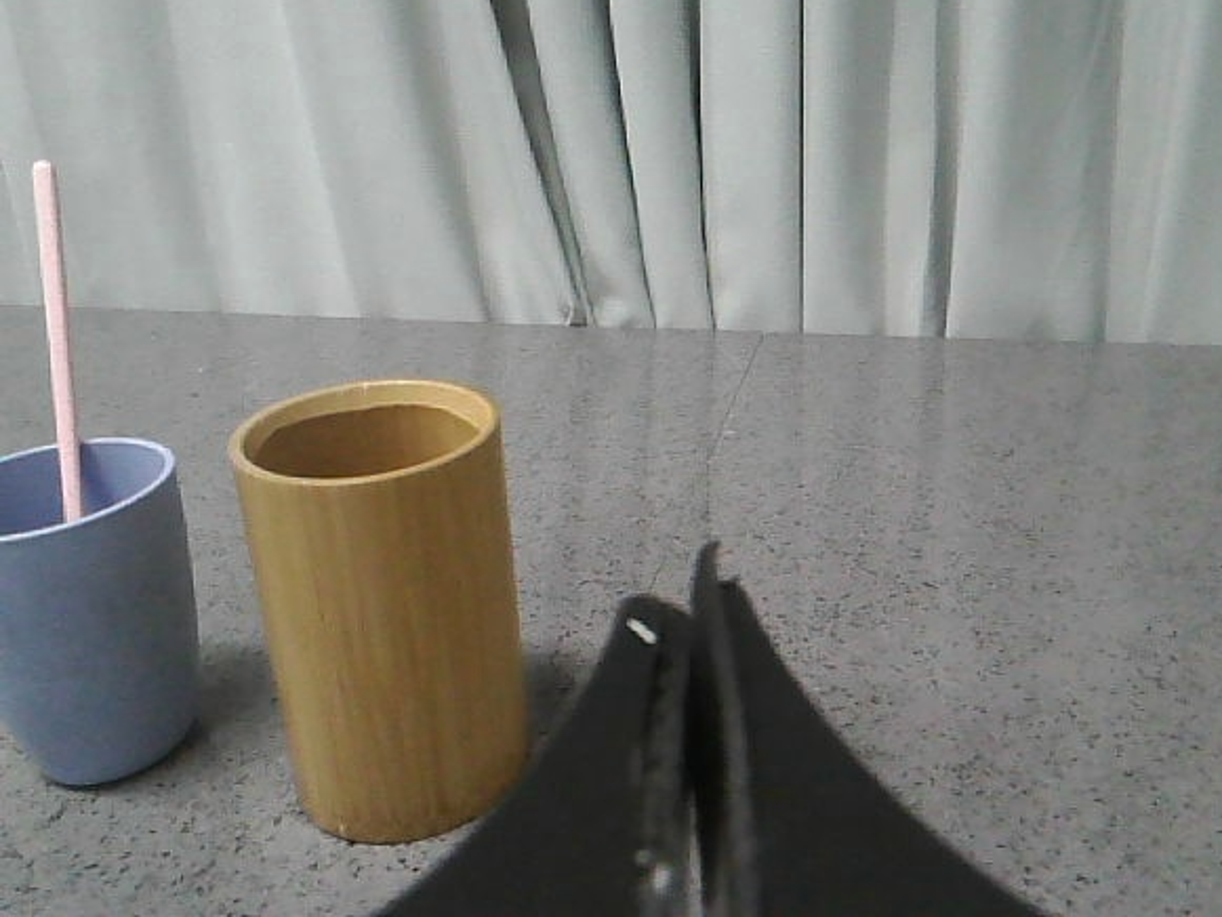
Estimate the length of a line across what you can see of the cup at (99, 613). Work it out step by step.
Real size ≈ 12.2 cm
Edges: (99, 438), (99, 783)
Apparent size = 783 − 438 = 345 px
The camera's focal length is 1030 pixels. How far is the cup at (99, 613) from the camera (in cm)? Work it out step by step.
Depth = focal length × real size / apparent size = 1030 × 12.2 / 345 = 36.4 cm
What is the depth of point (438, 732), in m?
0.326
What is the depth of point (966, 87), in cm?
72.7
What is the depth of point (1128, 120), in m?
0.727
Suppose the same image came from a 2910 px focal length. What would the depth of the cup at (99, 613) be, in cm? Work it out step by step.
Depth = focal length × real size / apparent size = 2910 × 12.2 / 345 = 102.9 cm
